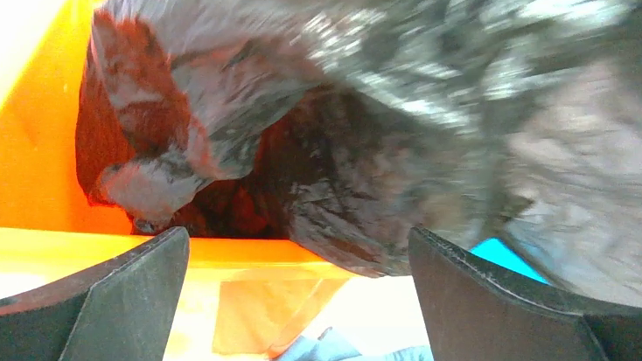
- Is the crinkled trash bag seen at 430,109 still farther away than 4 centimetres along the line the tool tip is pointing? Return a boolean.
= False
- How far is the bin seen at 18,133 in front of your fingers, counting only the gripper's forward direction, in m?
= 0.108
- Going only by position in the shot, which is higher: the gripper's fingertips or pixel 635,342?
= The gripper's fingertips
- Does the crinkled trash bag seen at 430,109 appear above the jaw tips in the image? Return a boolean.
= True
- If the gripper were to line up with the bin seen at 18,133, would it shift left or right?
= left
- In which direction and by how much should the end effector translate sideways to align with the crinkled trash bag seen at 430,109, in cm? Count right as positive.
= 4.5
